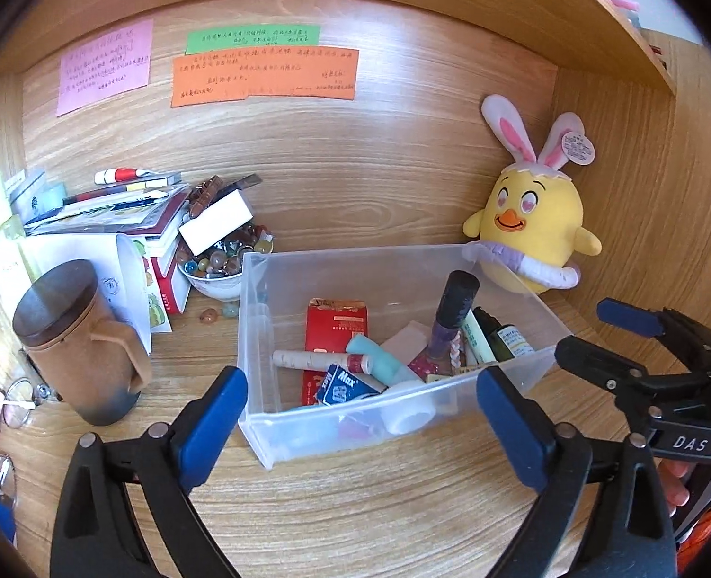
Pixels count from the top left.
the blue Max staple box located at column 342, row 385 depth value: 19.0 centimetres
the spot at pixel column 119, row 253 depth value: 16.8 centimetres
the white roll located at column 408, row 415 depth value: 17.6 centimetres
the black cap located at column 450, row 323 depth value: 23.2 centimetres
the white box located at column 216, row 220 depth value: 25.6 centimetres
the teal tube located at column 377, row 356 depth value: 22.7 centimetres
